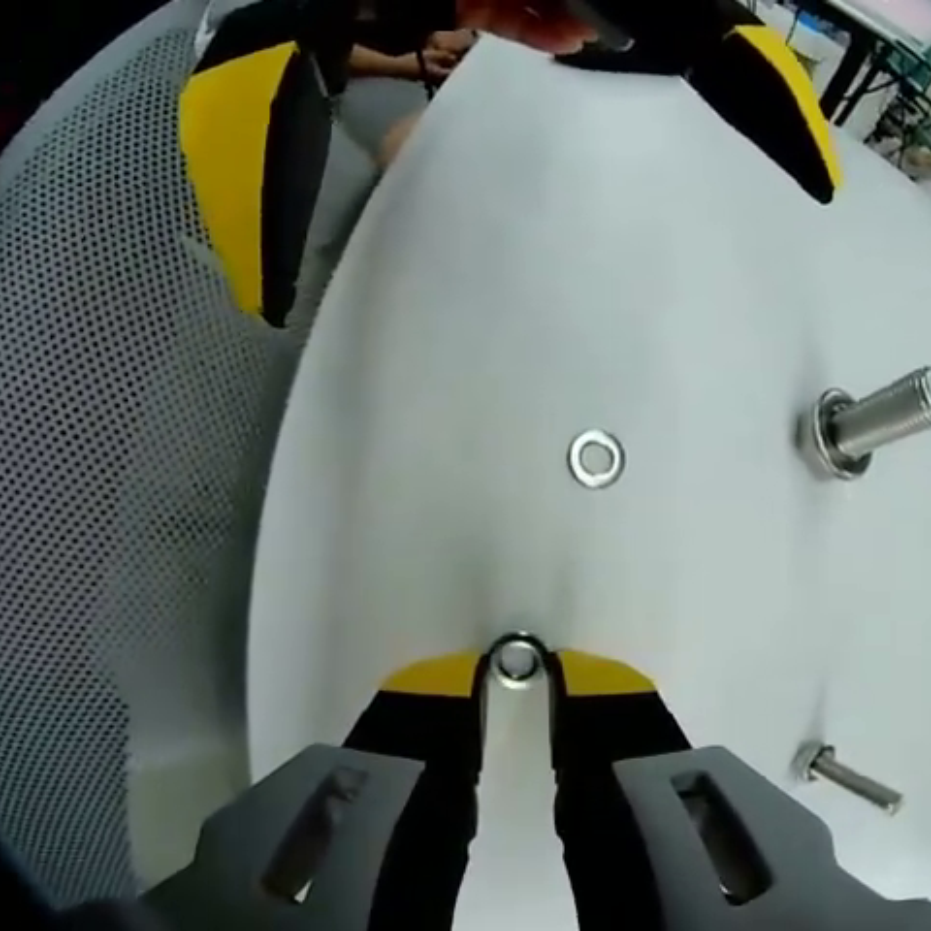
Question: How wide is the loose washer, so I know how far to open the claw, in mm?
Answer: 20

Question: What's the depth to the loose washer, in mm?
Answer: 135

